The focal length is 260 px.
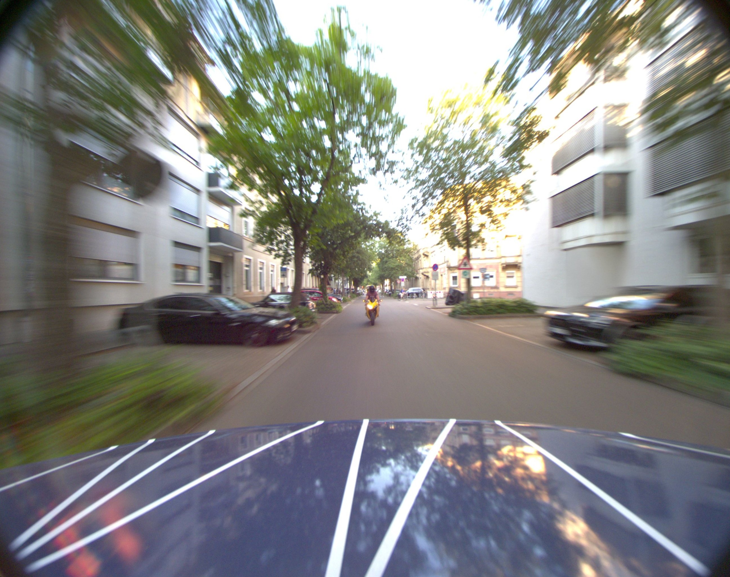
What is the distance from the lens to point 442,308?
63.9ft

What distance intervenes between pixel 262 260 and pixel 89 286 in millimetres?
13405

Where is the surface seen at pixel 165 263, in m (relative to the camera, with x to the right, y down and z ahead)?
(-8.59, -1.21, 10.98)

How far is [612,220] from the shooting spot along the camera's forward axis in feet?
35.8

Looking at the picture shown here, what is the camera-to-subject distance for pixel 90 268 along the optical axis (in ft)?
27.0

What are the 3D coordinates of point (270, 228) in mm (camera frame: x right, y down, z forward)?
(-3331, -2192, 8913)

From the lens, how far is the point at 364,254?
29.4m

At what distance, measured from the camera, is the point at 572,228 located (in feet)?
40.9

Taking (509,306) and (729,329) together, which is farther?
(509,306)

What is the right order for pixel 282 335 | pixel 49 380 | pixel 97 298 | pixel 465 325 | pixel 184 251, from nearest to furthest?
pixel 49 380 → pixel 282 335 → pixel 97 298 → pixel 465 325 → pixel 184 251

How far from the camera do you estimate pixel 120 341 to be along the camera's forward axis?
127 inches

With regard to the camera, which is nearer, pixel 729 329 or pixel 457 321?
pixel 729 329

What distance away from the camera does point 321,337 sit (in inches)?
355

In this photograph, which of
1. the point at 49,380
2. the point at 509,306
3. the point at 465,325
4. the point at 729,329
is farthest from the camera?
the point at 509,306

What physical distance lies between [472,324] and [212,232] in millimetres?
14517

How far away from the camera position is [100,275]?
8457mm

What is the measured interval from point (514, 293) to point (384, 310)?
2086 cm

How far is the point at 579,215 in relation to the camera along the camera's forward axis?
44.5 feet

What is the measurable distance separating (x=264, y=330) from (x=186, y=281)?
27.6ft

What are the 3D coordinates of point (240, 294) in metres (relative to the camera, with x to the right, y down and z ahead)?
(-8.59, 0.22, 17.51)

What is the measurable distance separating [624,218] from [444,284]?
88.8ft

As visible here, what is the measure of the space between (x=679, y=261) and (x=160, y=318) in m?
16.8

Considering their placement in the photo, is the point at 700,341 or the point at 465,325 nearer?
the point at 700,341
